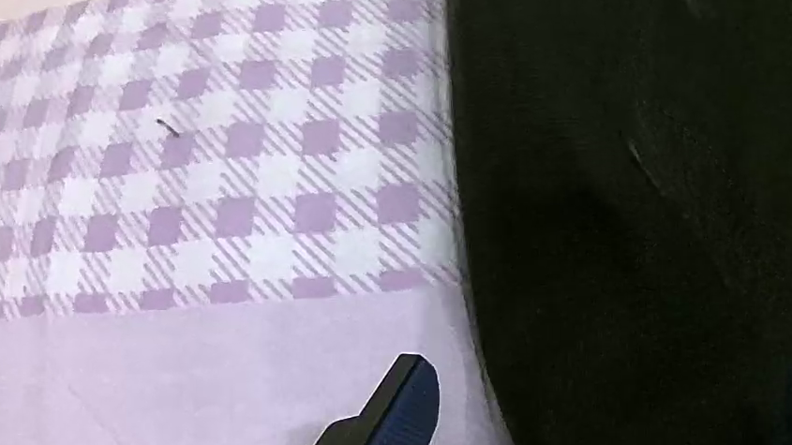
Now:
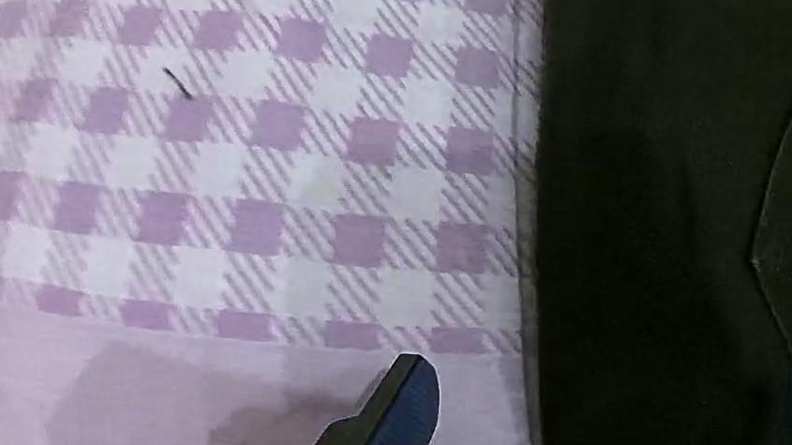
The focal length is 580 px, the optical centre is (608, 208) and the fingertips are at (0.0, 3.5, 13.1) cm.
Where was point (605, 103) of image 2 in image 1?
[492, 72]
